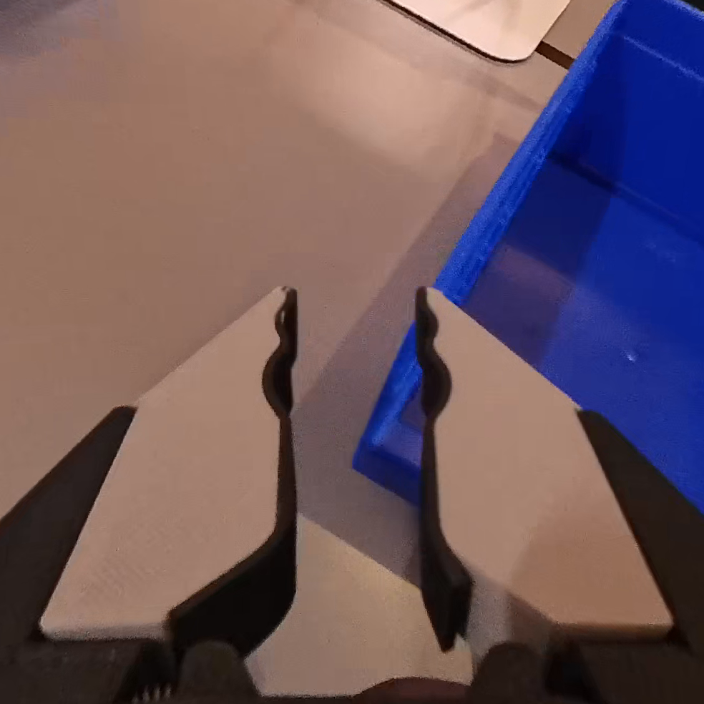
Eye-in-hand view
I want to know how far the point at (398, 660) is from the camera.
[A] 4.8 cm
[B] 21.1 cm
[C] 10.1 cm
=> [B] 21.1 cm
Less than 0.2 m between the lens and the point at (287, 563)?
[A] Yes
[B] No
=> [A] Yes
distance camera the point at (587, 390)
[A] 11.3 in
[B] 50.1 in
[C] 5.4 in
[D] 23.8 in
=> [A] 11.3 in
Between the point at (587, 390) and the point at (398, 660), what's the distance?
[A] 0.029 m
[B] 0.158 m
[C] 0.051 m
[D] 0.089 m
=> [B] 0.158 m
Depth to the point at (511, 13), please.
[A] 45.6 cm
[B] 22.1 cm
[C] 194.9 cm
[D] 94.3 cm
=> [A] 45.6 cm
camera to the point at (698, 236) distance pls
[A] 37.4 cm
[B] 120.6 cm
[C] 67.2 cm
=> [A] 37.4 cm
